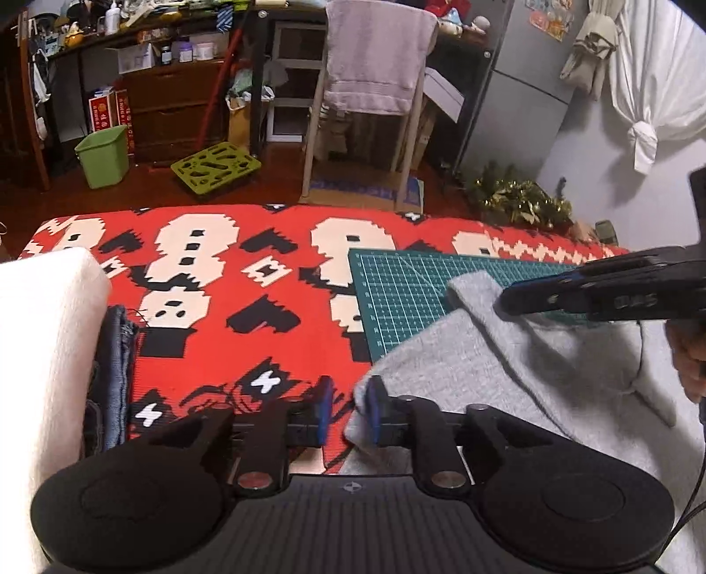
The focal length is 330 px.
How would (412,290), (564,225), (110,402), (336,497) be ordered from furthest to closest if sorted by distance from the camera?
(564,225), (412,290), (110,402), (336,497)

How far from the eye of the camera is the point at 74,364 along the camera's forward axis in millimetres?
97

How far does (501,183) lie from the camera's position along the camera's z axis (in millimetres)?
1337

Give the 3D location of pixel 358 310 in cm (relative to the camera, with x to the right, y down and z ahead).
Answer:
(0.4, 0.1, 22.1)

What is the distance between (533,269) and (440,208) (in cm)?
111.5

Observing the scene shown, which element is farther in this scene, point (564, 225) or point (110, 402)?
point (564, 225)

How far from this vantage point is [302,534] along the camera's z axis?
46 millimetres

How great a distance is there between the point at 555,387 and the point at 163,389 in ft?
0.800

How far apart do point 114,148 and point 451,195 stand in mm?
1560

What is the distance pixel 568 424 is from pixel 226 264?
264 mm

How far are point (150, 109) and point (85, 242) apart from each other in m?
1.417

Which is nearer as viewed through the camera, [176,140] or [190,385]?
[190,385]

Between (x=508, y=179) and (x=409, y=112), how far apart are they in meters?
0.697

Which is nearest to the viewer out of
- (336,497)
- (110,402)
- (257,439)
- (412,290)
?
(336,497)

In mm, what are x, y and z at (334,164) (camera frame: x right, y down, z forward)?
(-84, -668, 1425)

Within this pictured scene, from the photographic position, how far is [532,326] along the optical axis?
215 mm

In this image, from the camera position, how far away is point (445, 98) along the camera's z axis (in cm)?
120.8

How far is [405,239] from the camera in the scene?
28.7cm

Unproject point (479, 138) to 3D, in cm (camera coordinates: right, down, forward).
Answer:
(58.9, -79.1, 130.7)

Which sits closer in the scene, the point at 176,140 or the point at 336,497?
the point at 336,497

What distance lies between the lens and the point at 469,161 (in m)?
1.403

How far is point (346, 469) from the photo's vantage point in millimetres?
146

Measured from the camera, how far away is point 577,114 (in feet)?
3.875
